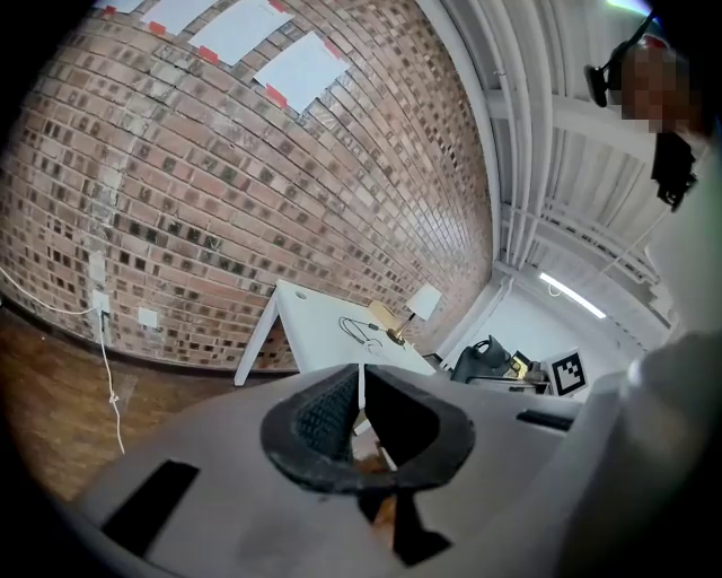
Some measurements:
Need depth of pixel (301, 165) from the camera.
21.0 inches

What's the depth to pixel (308, 178)?
22.6 inches

Pixel (500, 211) or pixel (348, 357): which one is farther away from the camera?
Pixel (500, 211)

Is pixel (322, 211) farther from the camera than pixel (449, 253), or is it the other way around?
Pixel (449, 253)

How far away does pixel (423, 338) sit from the point where this was shot?
99.5 inches

